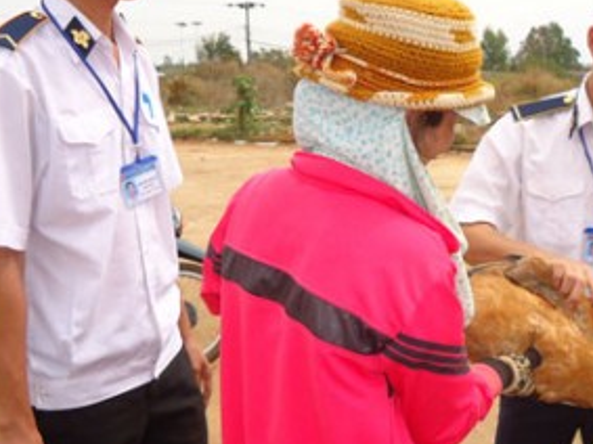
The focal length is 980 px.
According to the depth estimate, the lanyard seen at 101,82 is 1.7 metres from the camera.
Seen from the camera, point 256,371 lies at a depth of 1.3 metres.
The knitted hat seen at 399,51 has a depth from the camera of 1.3 metres.
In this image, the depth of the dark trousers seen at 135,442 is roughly 1.8 metres.
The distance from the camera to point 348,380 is 1.2 metres.
